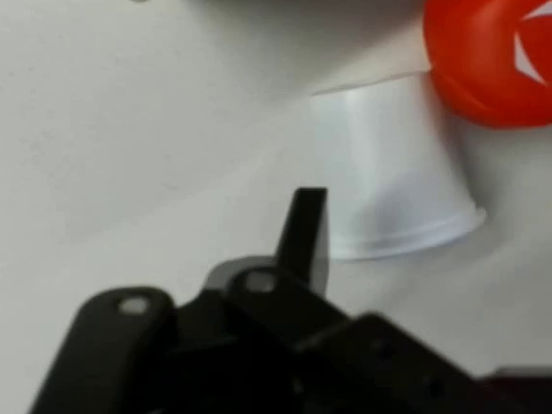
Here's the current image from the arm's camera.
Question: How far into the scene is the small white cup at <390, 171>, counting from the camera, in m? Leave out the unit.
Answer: 0.211

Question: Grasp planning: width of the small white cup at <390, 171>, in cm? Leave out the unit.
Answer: 4.2

